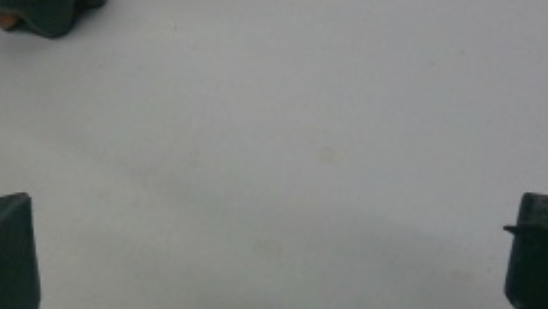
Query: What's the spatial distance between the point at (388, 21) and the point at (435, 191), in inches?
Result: About 3.7 in.
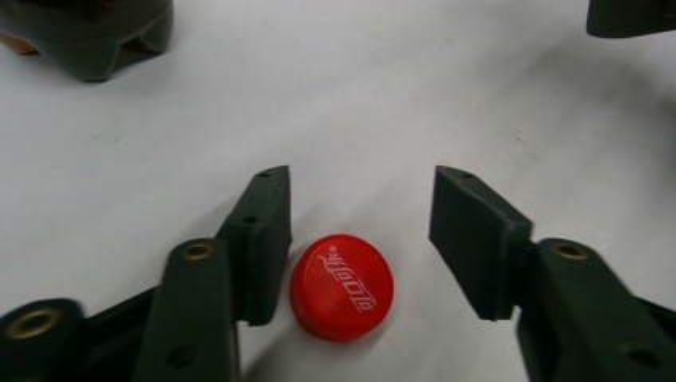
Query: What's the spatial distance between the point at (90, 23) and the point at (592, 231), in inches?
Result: About 8.2 in.
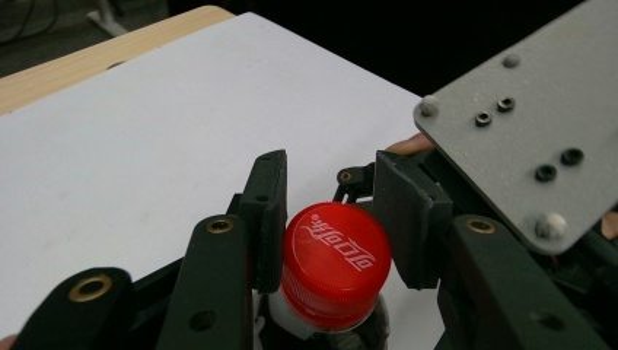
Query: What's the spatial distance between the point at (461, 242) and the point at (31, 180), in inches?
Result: About 15.2 in.
